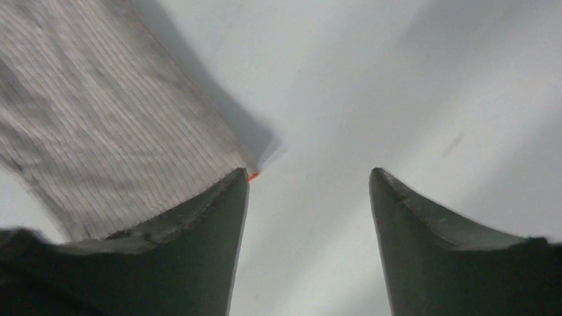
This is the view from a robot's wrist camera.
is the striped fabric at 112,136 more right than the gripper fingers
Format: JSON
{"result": false}
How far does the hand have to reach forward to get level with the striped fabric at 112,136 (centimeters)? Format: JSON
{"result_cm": 9}
